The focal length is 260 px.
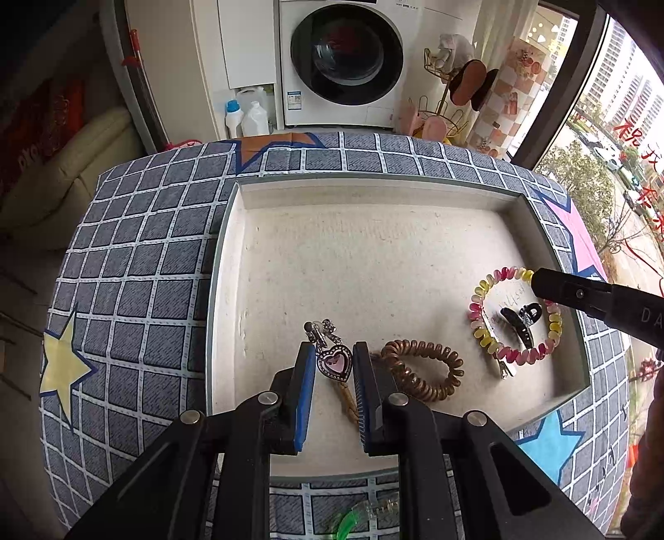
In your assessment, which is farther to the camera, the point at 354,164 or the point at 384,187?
the point at 354,164

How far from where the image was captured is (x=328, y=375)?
0.403 feet

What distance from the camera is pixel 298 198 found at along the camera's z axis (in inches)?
8.34

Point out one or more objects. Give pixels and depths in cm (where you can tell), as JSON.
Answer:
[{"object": "white tray", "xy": [233, 266], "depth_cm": 18.1}, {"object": "brown coil hair tie", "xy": [423, 370]}, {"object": "washing machine", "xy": [345, 58]}, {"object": "green bangle", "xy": [353, 519]}, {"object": "gold chain bracelet", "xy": [347, 402]}, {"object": "heart pendant earring", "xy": [333, 364], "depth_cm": 12.2}]

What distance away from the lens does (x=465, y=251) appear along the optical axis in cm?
21.0

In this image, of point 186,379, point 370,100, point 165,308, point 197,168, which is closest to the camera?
point 186,379

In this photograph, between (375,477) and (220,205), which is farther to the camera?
(220,205)

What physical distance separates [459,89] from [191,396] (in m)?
1.209

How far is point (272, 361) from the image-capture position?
16.2cm

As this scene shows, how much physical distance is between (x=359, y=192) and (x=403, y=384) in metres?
0.158

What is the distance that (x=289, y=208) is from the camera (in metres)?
0.218

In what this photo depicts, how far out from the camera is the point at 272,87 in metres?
0.954

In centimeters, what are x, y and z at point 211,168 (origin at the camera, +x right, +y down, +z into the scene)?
(-14.0, -13.1, 24.5)

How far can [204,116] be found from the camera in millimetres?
762

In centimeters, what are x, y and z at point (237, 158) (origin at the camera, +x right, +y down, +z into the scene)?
(-11.0, -14.3, 25.1)

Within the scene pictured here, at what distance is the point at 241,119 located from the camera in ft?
3.094

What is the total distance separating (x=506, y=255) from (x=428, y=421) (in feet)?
0.714

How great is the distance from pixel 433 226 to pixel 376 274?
7.9 centimetres
